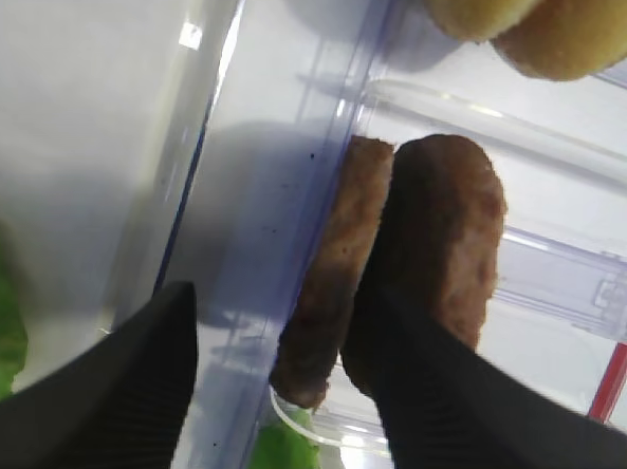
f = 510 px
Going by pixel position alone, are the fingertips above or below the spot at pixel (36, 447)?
Above

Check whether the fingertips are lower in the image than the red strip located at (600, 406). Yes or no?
No

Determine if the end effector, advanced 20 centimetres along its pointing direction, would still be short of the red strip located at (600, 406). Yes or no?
No

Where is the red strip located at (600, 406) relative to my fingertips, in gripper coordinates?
Right: 0.15 metres, down: 0.12 metres, forward: 0.10 metres

